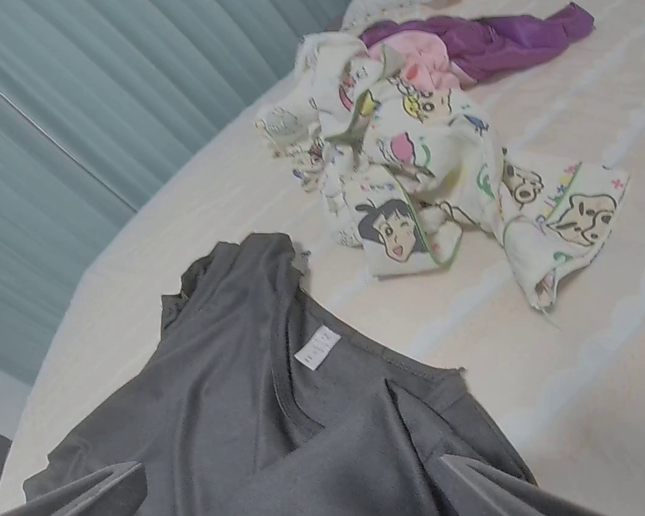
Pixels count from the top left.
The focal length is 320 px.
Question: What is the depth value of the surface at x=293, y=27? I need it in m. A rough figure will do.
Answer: 1.42 metres

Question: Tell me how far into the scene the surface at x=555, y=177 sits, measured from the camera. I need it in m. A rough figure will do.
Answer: 0.21 metres

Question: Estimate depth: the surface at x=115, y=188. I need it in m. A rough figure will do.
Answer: 1.42 metres

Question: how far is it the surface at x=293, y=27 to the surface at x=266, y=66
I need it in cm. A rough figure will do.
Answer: 24 centimetres

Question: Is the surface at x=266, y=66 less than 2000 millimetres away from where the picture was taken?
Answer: yes

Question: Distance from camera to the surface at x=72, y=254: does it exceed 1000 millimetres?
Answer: yes

